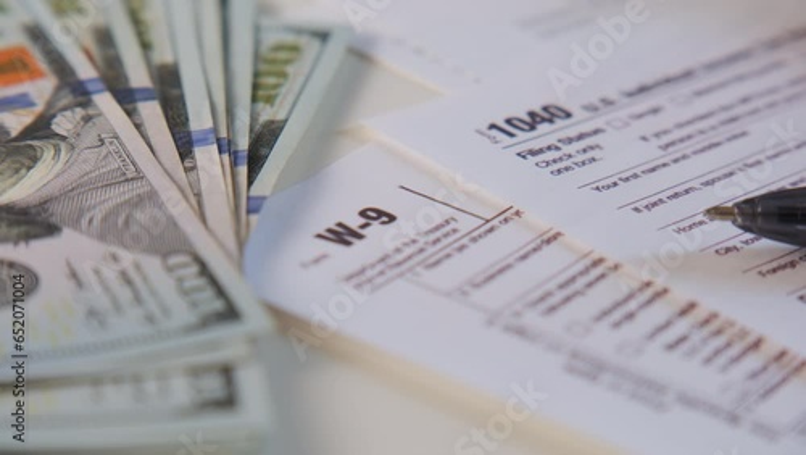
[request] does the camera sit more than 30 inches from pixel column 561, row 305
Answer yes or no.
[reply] no
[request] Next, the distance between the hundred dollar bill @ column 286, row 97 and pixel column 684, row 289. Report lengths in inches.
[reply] roughly 5.1 inches
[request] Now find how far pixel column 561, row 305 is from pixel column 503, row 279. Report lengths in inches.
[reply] roughly 0.6 inches
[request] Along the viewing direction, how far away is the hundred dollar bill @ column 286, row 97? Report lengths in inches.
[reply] roughly 16.8 inches
